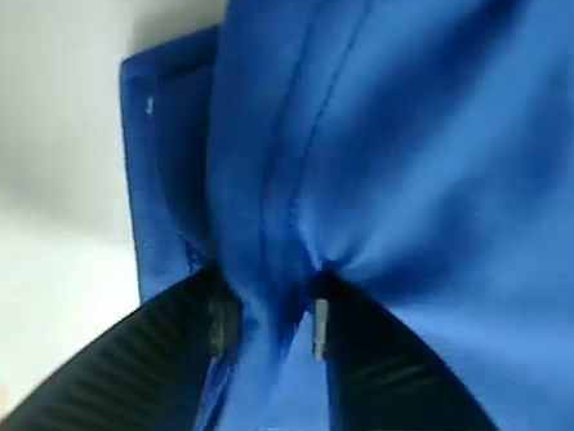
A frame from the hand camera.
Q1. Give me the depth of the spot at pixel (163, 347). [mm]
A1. 99 mm

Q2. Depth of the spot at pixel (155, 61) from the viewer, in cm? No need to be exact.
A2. 9 cm

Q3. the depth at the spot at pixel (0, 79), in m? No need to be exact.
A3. 0.10 m

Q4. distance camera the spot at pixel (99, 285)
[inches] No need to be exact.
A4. 5 in

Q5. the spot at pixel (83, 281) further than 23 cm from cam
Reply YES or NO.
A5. NO

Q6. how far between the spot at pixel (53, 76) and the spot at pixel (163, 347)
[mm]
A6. 49 mm

